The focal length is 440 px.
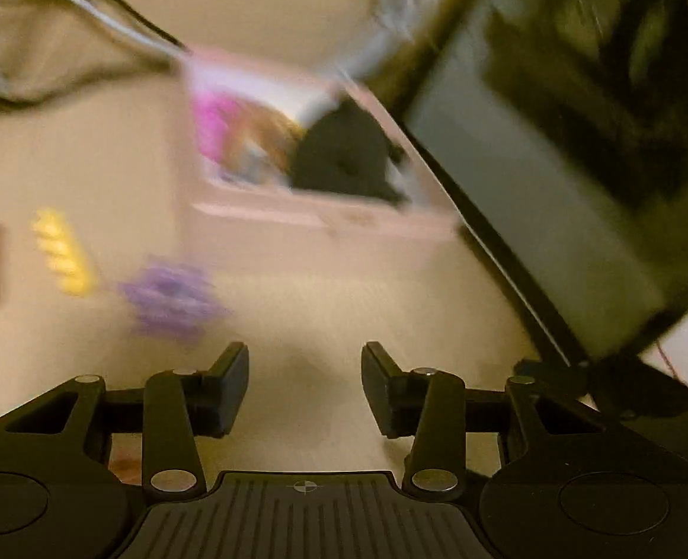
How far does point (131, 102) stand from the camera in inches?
13.96

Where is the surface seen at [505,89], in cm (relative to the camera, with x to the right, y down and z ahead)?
(16.7, -18.7, 40.1)

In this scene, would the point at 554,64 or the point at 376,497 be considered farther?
the point at 554,64

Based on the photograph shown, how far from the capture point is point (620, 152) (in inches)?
12.61

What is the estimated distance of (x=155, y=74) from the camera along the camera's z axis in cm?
38.5

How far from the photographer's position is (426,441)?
0.07 meters

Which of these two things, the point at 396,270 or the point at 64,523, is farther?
the point at 396,270

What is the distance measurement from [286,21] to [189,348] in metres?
0.35

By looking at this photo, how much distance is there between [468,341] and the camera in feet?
1.14

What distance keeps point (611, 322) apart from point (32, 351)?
40.4cm

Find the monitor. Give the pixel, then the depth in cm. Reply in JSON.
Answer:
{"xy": [598, 139], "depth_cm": 33.7}

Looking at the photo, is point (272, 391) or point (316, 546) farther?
point (272, 391)

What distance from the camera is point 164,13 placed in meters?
0.33

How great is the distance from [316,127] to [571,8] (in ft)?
0.94

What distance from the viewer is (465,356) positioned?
0.33m

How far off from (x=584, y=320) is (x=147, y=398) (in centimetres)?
35.7

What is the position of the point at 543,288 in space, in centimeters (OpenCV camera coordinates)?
(17.9, 1.0, 37.2)

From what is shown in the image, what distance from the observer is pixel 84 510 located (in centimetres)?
4.9
